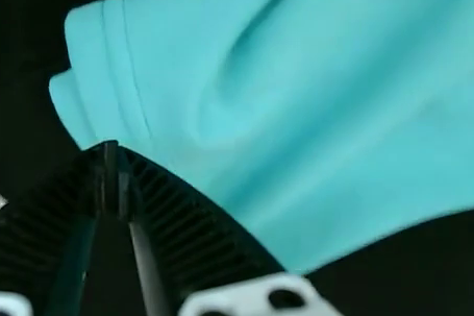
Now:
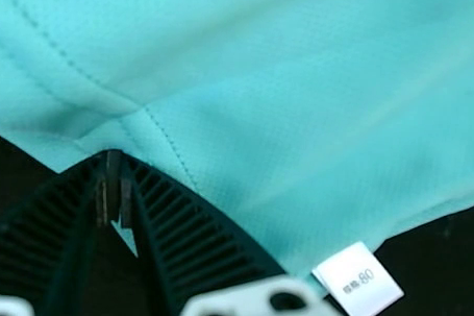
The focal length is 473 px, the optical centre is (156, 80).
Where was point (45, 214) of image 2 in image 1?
on the gripper
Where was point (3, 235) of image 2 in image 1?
on the gripper
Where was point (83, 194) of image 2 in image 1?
on the gripper
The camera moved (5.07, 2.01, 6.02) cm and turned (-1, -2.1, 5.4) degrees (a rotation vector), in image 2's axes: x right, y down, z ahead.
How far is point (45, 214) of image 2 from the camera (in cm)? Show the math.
Same point in image 1: it moves with the camera, so can't triangulate
Estimated depth ≈ 9.5 cm
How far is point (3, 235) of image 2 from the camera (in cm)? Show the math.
Same point in image 1: it moves with the camera, so can't triangulate
Estimated depth ≈ 8.7 cm
